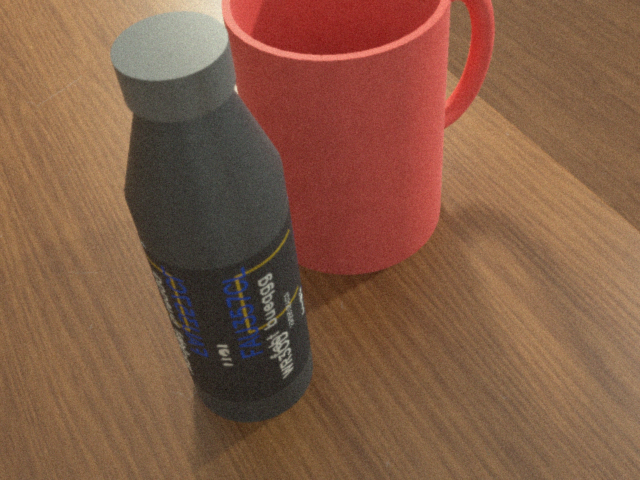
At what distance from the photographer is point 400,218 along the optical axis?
0.321 meters

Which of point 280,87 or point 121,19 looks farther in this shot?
point 121,19

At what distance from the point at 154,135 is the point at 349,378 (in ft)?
0.457

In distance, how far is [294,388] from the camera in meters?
0.292

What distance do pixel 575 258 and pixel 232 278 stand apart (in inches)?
6.65

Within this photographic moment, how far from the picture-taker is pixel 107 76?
45.0 centimetres

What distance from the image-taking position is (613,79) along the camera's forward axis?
148.9 cm

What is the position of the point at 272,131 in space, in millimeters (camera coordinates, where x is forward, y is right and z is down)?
(291, -18, -40)

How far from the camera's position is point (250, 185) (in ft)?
0.714

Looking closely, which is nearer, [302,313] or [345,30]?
[302,313]

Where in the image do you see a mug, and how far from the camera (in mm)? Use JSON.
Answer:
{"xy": [356, 116], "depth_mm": 275}

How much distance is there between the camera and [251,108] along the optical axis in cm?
29.4

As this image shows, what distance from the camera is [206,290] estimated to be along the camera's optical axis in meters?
0.236

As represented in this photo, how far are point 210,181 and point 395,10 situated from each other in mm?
151

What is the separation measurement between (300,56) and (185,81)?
0.253 feet

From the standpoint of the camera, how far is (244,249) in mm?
227

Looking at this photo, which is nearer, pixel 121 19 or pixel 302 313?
pixel 302 313

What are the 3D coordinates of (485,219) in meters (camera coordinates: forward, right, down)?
(0.354, 0.074, -0.009)
